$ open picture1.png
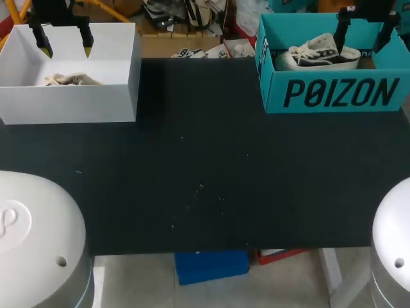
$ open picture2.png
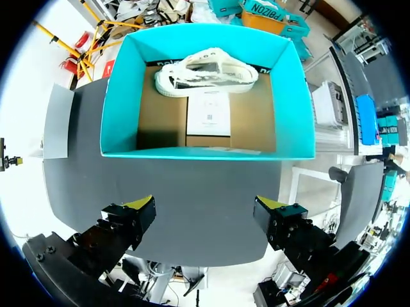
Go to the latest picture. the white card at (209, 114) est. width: 11.0 centimeters
